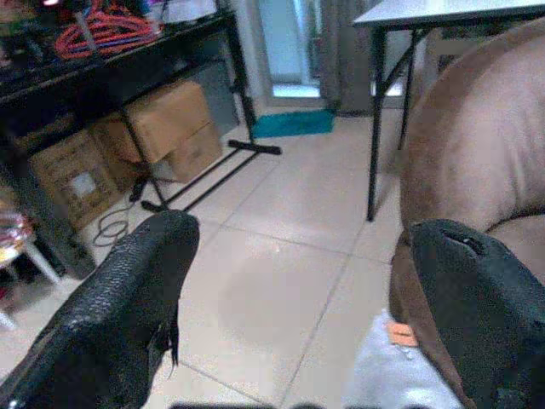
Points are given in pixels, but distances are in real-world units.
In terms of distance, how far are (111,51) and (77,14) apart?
0.570 ft

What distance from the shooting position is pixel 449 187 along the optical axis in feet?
1.97

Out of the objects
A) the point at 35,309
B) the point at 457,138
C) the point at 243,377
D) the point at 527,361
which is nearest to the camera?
the point at 527,361

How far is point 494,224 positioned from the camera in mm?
673

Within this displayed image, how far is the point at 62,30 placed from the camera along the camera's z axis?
4.173 feet

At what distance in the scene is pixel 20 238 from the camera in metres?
1.12

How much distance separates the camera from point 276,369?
93.0cm

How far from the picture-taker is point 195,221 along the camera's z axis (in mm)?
106

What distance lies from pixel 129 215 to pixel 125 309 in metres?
1.67

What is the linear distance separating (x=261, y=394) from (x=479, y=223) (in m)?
0.66

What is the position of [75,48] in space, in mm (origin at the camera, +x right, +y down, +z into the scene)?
(-672, -525, 1158)

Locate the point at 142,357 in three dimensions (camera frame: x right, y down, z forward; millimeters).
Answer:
(-26, 30, 68)

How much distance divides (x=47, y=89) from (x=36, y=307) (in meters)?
0.77

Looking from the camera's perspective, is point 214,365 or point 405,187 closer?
point 405,187

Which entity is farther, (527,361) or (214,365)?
(214,365)

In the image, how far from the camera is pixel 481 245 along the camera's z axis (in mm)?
78

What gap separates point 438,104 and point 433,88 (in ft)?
0.19

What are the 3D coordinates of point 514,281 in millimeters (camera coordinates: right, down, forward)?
(47, 15, 68)

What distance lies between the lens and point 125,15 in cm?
116.6

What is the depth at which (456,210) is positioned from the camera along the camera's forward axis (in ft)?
2.00

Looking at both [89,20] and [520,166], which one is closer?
[520,166]

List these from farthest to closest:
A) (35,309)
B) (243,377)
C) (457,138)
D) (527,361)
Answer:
1. (35,309)
2. (243,377)
3. (457,138)
4. (527,361)

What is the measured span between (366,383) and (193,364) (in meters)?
0.58
